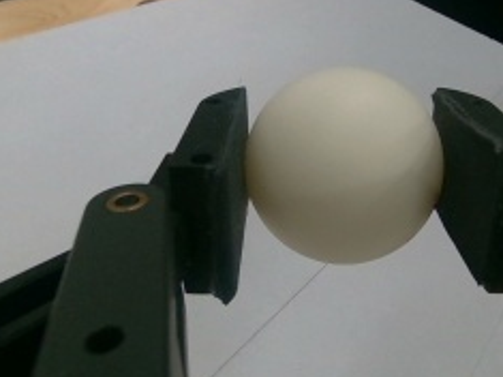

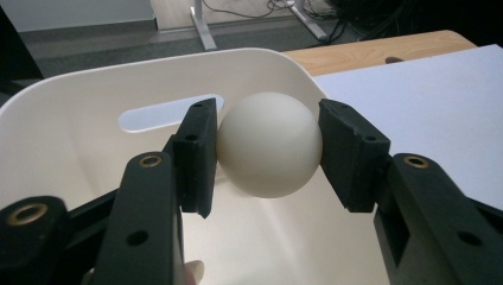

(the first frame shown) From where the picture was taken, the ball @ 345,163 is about 0.09 metres away.
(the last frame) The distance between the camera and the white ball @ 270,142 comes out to 0.10 metres.
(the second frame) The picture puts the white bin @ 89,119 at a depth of 0.18 metres.
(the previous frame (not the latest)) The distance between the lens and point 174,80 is 0.36 metres.
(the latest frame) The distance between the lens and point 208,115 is 0.10 metres.
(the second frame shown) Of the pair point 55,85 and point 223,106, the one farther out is point 223,106.
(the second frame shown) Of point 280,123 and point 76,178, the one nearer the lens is point 280,123.
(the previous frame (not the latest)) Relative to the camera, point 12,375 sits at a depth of 0.07 metres.
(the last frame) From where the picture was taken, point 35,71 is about 1.03 metres away.
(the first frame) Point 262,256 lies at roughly 0.26 metres from the camera.
